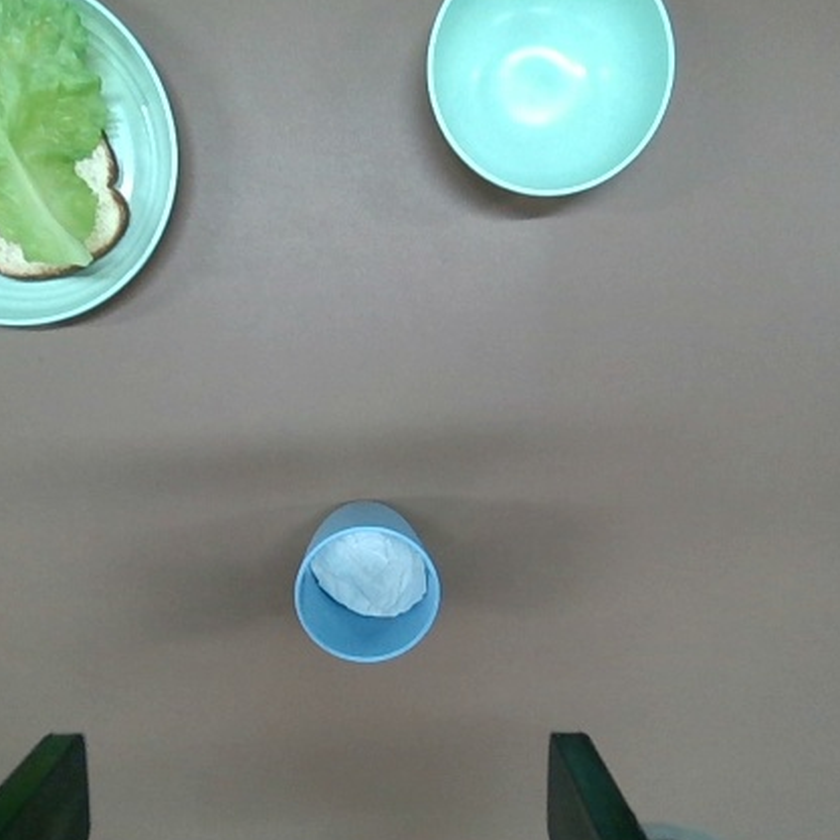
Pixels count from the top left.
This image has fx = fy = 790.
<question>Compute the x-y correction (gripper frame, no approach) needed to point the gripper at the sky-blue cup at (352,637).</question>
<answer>The alignment correction needed for the sky-blue cup at (352,637) in gripper coordinates is 1 millimeter left and 72 millimeters down.</answer>
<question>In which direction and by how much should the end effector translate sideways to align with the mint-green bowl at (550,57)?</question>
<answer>In the left-right direction, the mint-green bowl at (550,57) is displaced from the claw by 118 millimeters right.</answer>
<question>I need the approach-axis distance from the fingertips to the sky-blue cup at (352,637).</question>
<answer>The approach-axis offset between the TCP and the sky-blue cup at (352,637) is 294 millimeters.</answer>
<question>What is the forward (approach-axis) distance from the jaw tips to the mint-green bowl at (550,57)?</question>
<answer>Projected onto the approach axis, the distance from the fingertips to the mint-green bowl at (550,57) comes to 326 millimeters.</answer>
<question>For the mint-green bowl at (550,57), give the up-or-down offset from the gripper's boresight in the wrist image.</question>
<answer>The up/down offset of the mint-green bowl at (550,57) from the tool axis, in the tool frame, is 272 millimeters up.</answer>
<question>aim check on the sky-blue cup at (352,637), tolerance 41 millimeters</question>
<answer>No</answer>
